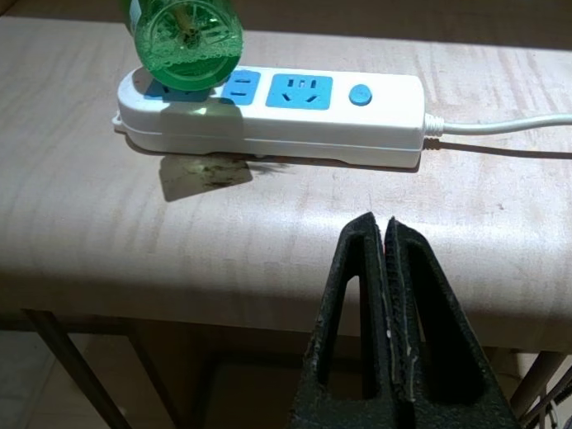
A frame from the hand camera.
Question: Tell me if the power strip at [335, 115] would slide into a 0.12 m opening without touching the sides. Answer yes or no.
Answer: Yes

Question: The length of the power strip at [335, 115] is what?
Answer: 0.168 m

